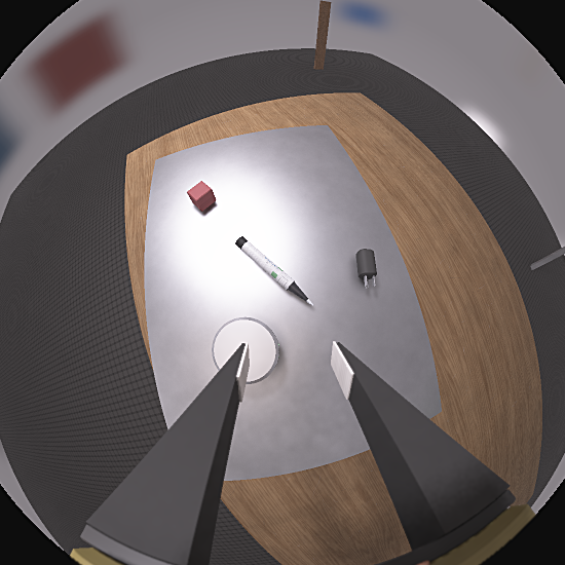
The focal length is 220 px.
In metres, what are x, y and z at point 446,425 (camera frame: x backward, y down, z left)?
(-0.238, 0.250, -0.286)

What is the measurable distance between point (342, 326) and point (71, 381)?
5.559ft

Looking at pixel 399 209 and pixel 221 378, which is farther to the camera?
pixel 399 209

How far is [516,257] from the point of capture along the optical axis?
112.4 cm

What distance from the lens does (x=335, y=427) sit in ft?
0.82

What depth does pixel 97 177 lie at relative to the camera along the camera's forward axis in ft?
4.35

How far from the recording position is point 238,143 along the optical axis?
1.326ft

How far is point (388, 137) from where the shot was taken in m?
0.43

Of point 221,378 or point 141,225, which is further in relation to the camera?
point 141,225

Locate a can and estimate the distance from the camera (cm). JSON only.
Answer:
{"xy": [258, 346], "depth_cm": 25.0}

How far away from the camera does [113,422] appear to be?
782 mm

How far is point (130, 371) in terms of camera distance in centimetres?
88.6

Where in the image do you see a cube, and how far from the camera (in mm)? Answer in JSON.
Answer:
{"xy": [201, 195], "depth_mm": 318}

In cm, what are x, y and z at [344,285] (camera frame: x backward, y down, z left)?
(-31.0, 0.4, -9.2)

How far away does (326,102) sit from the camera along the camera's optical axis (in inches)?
18.73

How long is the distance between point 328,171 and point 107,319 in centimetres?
134.0

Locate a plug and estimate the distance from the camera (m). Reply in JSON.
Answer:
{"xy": [366, 266], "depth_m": 0.291}

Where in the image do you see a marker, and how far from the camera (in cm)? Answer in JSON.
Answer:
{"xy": [270, 267], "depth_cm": 29.9}

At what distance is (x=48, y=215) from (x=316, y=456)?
9.589 feet

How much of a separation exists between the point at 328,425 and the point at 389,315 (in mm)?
185

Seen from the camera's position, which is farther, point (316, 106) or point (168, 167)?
point (316, 106)
